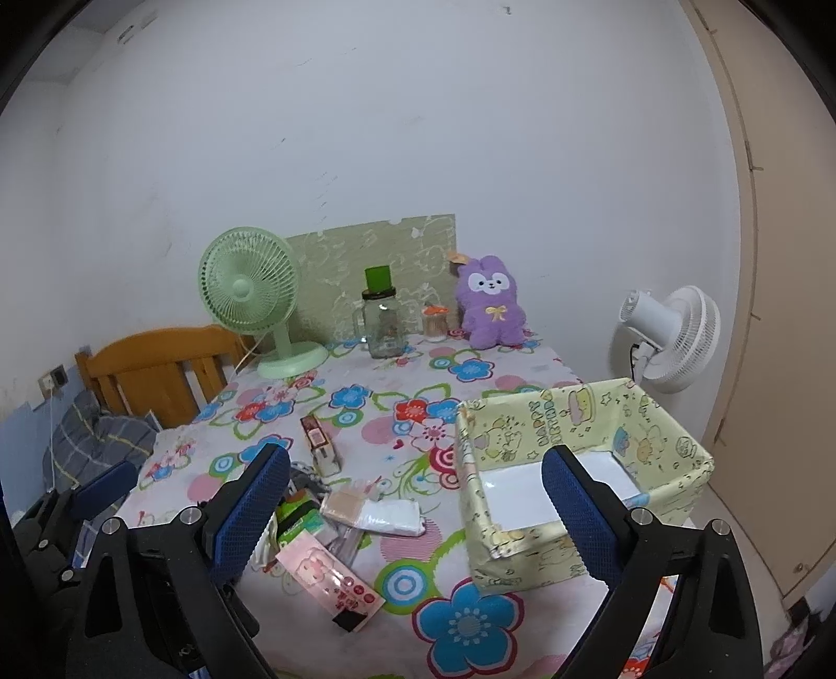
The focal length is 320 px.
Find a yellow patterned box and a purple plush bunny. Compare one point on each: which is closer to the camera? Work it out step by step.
Yellow patterned box: pixel (611, 416), depth ≈ 29.7 cm
Purple plush bunny: pixel (486, 291), depth ≈ 64.7 cm
Depths: 29.7 < 64.7
Closer to the camera: yellow patterned box
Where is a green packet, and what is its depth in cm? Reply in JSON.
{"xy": [297, 515], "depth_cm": 25.8}
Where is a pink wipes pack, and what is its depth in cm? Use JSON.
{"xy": [340, 593], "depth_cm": 19.6}
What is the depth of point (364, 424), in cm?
45.1
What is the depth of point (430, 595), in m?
0.207
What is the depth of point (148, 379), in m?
0.800
